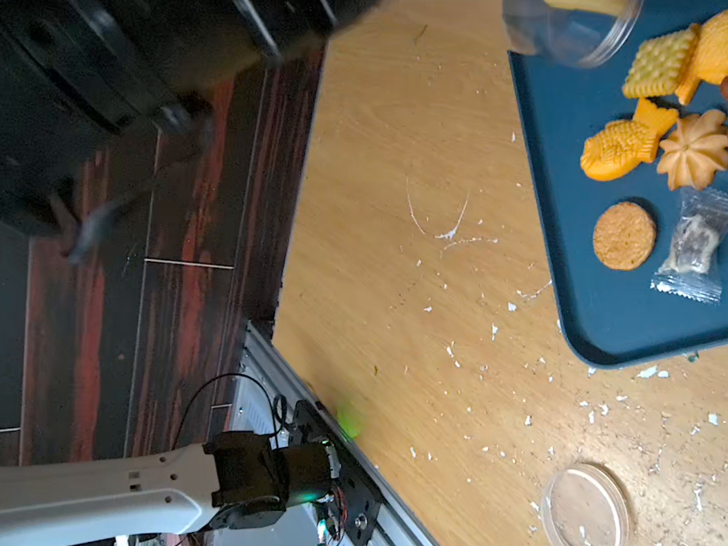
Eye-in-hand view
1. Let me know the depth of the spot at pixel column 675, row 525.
23.7 cm.
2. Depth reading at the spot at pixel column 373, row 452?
50.7 cm.
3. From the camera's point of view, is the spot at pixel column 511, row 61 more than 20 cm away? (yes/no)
Yes.
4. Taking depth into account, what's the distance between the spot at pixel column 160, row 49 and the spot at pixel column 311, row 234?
48.0 cm.
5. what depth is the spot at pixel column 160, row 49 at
17.6 cm.
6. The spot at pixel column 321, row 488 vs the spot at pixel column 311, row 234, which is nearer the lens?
The spot at pixel column 321, row 488.
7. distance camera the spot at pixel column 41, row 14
16.2 cm.
